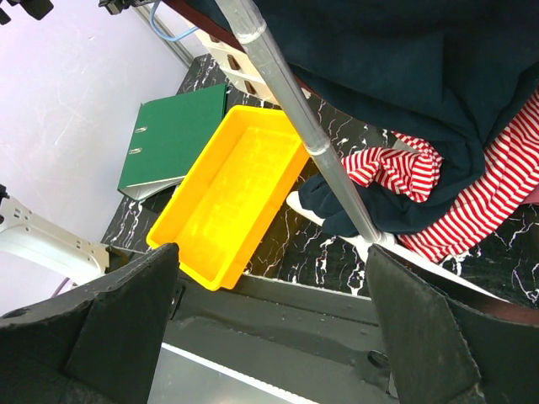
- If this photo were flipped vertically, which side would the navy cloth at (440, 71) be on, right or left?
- Right.
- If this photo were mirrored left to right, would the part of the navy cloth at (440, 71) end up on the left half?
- Yes.
